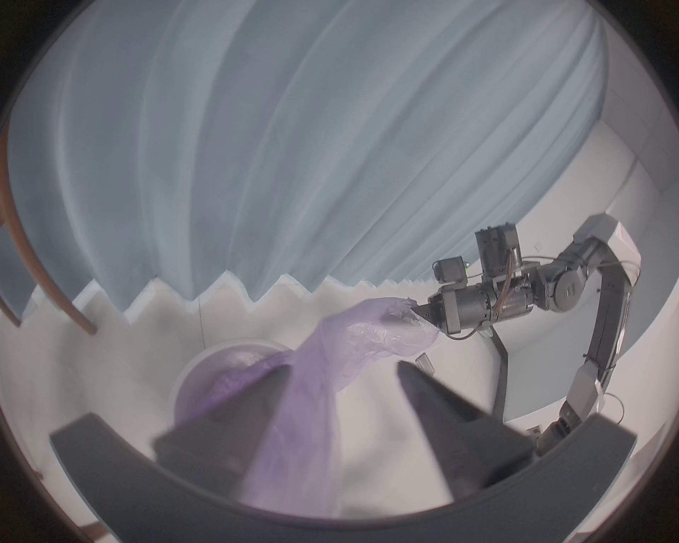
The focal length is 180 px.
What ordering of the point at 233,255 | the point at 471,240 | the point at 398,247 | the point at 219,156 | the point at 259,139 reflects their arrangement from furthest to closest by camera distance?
the point at 471,240
the point at 398,247
the point at 233,255
the point at 259,139
the point at 219,156

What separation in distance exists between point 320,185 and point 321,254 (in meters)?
0.286

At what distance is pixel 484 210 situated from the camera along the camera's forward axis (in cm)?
77.4

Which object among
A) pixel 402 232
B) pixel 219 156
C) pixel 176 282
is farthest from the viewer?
pixel 402 232

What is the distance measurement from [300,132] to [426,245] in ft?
2.533

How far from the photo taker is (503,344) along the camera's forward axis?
4.751 feet

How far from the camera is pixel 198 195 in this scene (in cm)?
22.2

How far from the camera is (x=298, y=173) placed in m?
0.284

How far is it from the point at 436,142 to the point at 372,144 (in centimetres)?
14.2

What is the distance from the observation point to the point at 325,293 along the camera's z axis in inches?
28.58

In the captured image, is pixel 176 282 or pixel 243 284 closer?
pixel 176 282

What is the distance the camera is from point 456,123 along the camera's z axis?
281mm

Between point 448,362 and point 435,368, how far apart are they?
175 mm

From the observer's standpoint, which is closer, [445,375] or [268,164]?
[268,164]

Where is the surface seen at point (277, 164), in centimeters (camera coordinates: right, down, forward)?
(-11.6, -20.2, 30.0)

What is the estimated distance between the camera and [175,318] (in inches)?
14.35

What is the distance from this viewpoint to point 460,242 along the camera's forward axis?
3.161ft

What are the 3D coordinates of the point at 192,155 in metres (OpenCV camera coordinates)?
(-0.187, -0.149, 0.168)

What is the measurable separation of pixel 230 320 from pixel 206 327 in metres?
0.069

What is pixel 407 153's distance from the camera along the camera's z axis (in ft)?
1.149

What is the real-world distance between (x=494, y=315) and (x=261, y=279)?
470 millimetres

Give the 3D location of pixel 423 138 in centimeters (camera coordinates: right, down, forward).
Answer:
(18.1, -29.2, 32.2)

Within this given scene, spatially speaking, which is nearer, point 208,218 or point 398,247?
point 208,218
